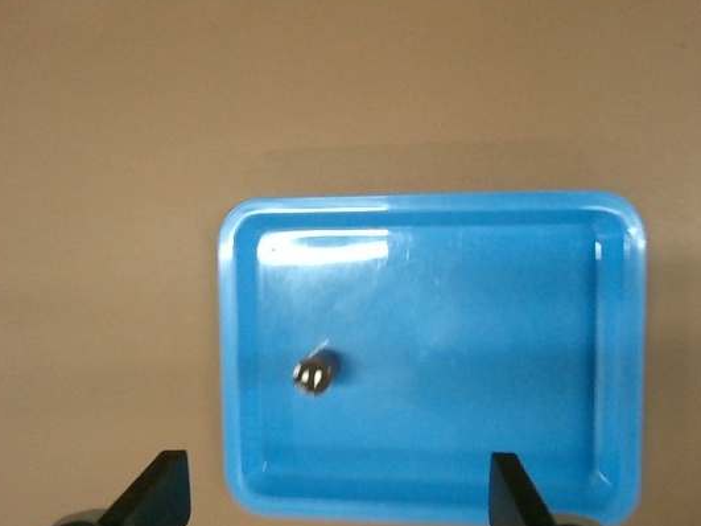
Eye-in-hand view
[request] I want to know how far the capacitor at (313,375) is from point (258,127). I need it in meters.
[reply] 0.215 m
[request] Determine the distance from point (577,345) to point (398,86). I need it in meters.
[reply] 0.259 m
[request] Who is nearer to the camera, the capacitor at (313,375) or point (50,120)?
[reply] the capacitor at (313,375)
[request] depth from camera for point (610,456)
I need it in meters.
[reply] 0.389 m
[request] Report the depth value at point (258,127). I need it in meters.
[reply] 0.445 m
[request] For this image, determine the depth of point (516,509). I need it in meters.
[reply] 0.116 m
